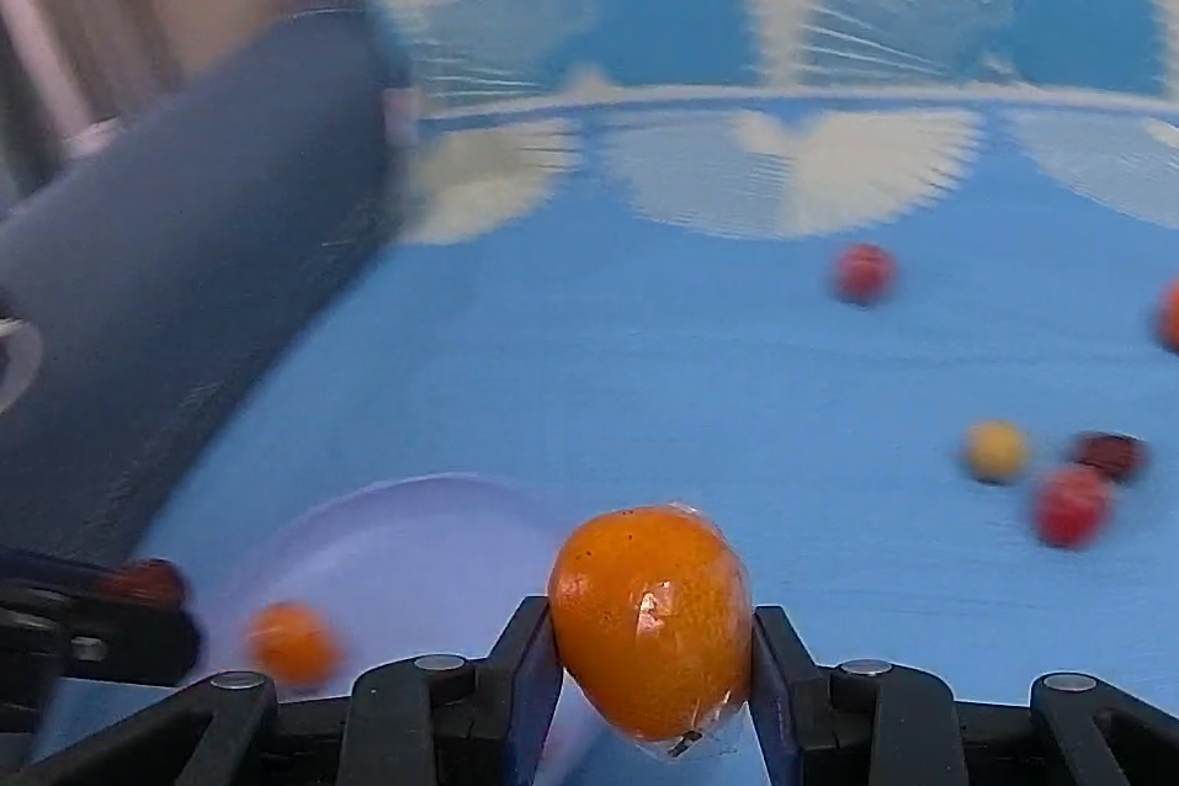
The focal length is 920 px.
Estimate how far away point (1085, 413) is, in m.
0.39
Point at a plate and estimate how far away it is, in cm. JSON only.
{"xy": [407, 543], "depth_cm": 40.8}
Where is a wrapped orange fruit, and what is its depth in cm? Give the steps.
Pixel: (653, 622)
Endpoints: (628, 510), (682, 748)
Size in pixels = sqrt((682 - 628)^2 + (748 - 510)^2) = 244 px
Actual size: about 3.6 cm
Depth = focal length * actual size / size in pixels = 920 * 3.6 / 244 = 13.6 cm
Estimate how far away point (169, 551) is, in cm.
42.4
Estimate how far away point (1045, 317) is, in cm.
44.7
